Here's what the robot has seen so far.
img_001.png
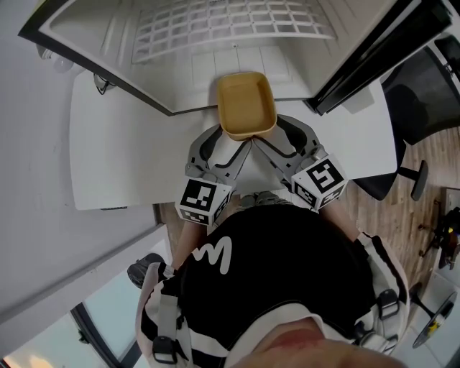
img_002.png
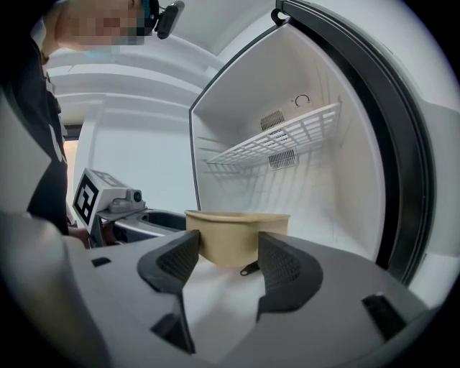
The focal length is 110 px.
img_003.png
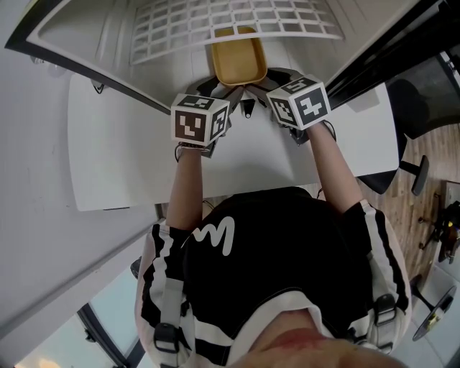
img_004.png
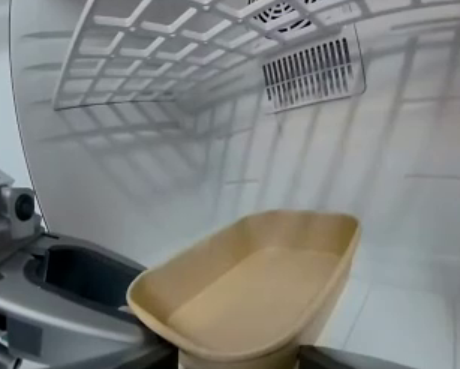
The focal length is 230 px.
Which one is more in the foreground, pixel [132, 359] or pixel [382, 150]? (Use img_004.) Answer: Pixel [132, 359].
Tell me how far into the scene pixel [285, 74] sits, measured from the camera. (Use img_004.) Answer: About 22.2 cm.
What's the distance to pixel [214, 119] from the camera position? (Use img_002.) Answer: About 39.1 cm.
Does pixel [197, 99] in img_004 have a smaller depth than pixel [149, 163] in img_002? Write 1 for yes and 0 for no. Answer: 1
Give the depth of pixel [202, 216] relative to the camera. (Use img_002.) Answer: About 10.6 cm.
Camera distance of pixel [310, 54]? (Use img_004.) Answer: About 20.0 cm.
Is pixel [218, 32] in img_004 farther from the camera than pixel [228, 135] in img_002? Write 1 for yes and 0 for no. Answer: 0
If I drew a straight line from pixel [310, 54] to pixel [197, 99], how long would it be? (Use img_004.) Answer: About 16.2 cm.
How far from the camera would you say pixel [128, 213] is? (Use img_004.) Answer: About 26.1 cm.
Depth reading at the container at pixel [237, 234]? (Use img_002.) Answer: About 9.9 cm.
